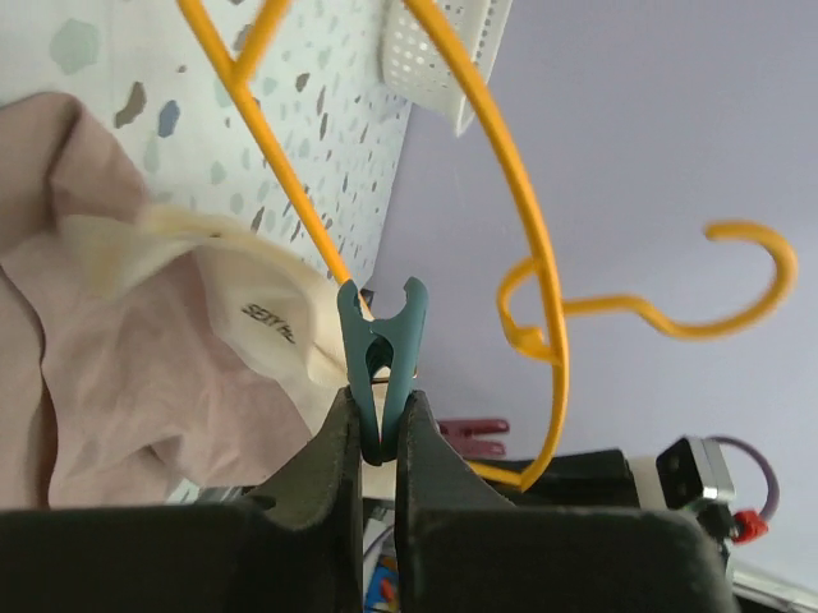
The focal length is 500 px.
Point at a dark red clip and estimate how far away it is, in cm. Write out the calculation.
Position in the image: (458, 433)
Opposite edges: (473, 419), (473, 457)
Apparent span = 457 - 419 = 38 px
Physical span ≈ 2.3 cm
Depth = focal length * physical span / apparent span = 500 * 2.3 / 38 = 30.3 cm
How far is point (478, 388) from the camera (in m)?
0.835
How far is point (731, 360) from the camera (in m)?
0.726
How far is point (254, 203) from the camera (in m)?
0.303
